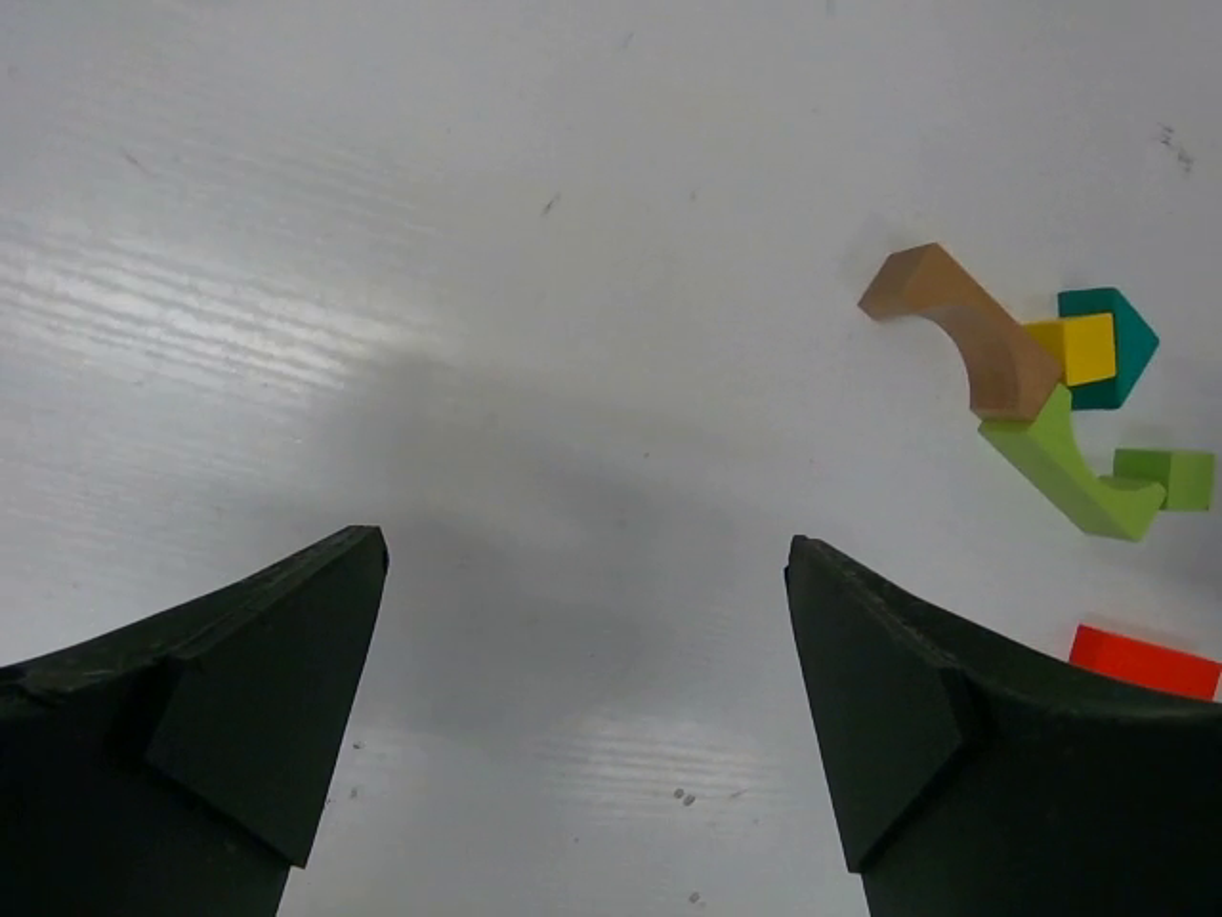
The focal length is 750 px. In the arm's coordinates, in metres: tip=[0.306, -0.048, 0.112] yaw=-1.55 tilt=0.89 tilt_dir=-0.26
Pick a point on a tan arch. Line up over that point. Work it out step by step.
Tan arch: pixel (923, 281)
Where the gripper would land: (497, 506)
Gap right in the picture ≈ 0.143 m
Gap up in the picture ≈ 0.077 m
Picture right, in the arm's axes = (cos(yaw), sin(yaw)) = (cos(-1.55), sin(-1.55)) = (0.021, -1.000)
Picture up, in the arm's axes = (-sin(yaw), cos(yaw)) = (1.000, 0.021)
Move = gap right · picture right + gap up · picture up = 0.143 · (0.021, -1.000) + 0.077 · (1.000, 0.021) = (0.080, -0.141) m
Goal = tip + move = (0.306, -0.048) + (0.080, -0.141) = (0.386, -0.189) m
Distance to move = √(0.080² + (-0.141)²) = 0.162 m
Lined up already (within 0.02 m)? 0.162 ≥ 0.02, so no
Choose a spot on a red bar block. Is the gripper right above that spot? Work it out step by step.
Red bar block: pixel (1142, 663)
Where the gripper would land: (497, 506)
Gap right in the picture ≈ 0.277 m
Gap up in the picture ≈ -0.074 m
Picture right, in the arm's axes = (cos(yaw), sin(yaw)) = (cos(-1.55), sin(-1.55)) = (0.021, -1.000)
Picture up, in the arm's axes = (-sin(yaw), cos(yaw)) = (1.000, 0.021)
Move = gap right · picture right + gap up · picture up = 0.277 · (0.021, -1.000) + (-0.074) · (1.000, 0.021) = (-0.068, -0.279) m
Goal = tip + move = (0.306, -0.048) + (-0.068, -0.279) = (0.238, -0.327) m
Distance to move = √((-0.068)² + (-0.279)²) = 0.287 m
Lined up (within 0.02 m)? 0.287 ≥ 0.02, so no
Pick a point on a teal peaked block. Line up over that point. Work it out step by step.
Teal peaked block: pixel (1135, 335)
Where the gripper would land: (497, 506)
Gap right in the picture ≈ 0.242 m
Gap up in the picture ≈ 0.063 m
Picture right, in the arm's axes = (cos(yaw), sin(yaw)) = (cos(-1.55), sin(-1.55)) = (0.021, -1.000)
Picture up, in the arm's axes = (-sin(yaw), cos(yaw)) = (1.000, 0.021)
Move = gap right · picture right + gap up · picture up = 0.242 · (0.021, -1.000) + 0.063 · (1.000, 0.021) = (0.068, -0.241) m
Goal = tip + move = (0.306, -0.048) + (0.068, -0.241) = (0.374, -0.289) m
Distance to move = √(0.068² + (-0.241)²) = 0.250 m
Lined up already (within 0.02 m)? 0.250 ≥ 0.02, so no
